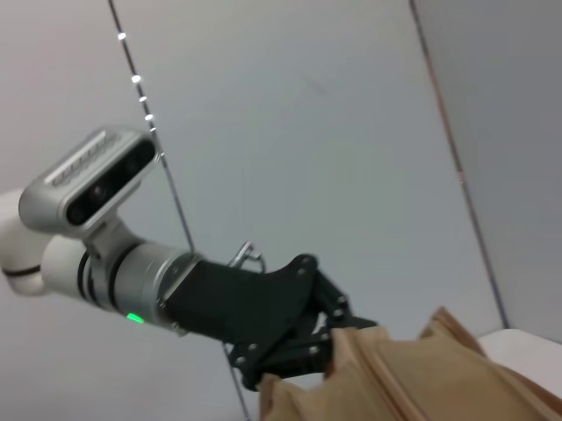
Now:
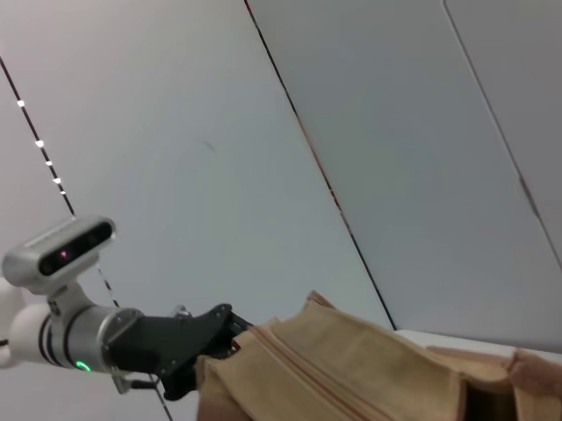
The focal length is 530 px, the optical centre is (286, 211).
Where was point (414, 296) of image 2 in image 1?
[538, 293]
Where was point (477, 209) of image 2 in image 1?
out of view
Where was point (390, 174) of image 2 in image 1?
[534, 142]
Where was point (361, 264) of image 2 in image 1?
[475, 245]
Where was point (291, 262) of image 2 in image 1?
[392, 233]
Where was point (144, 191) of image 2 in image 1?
[235, 134]
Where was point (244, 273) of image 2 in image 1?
[336, 238]
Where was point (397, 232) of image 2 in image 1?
[530, 214]
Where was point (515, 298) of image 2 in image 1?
out of view
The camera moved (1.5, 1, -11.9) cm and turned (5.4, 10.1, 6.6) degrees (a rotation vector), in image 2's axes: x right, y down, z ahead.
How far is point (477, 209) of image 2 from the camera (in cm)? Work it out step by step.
In image 1: out of view, so can't triangulate
Depth ≈ 73.3 cm
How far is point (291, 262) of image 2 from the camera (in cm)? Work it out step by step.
In image 1: (392, 233)
Lens distortion: small
Without the rotation = (392, 233) rotated by (-5.4, -10.1, -6.6) degrees = (302, 276)
Parallax in y = 276 - 262 = 14 px
Pixels from centre = 276 - 211 = 65 px
Depth = (focal length * move down - pixels from centre * move ahead) / parallax = (530 * 1 - 65 * (-11.9)) / 14 = (530 - (-773.5)) / 14 = 1303.5 / 14 = 93.1 cm
